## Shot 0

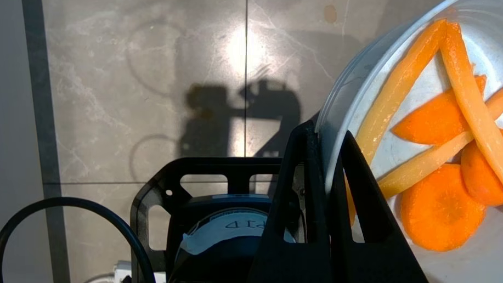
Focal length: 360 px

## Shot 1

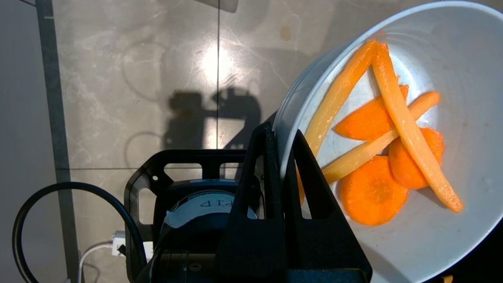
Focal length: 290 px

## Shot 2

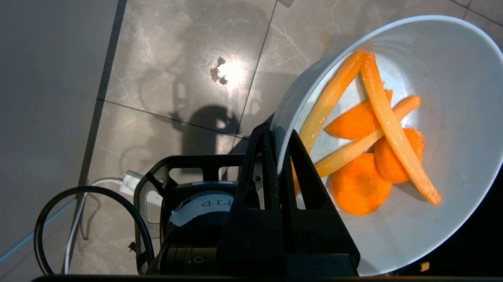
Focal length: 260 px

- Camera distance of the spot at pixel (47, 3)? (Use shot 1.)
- That's 641 millimeters.
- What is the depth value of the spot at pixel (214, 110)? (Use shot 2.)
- Its depth is about 732 millimeters.
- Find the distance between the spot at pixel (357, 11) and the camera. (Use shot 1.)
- The camera is 749 millimeters from the spot at pixel (357, 11).
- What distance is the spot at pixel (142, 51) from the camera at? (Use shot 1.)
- Estimated at 688 millimeters.
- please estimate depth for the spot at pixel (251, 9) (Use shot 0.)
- Around 719 millimeters.
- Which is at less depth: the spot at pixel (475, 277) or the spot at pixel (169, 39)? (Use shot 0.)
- Going with the spot at pixel (475, 277).
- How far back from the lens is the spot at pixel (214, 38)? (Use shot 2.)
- The camera is 700 millimeters from the spot at pixel (214, 38).
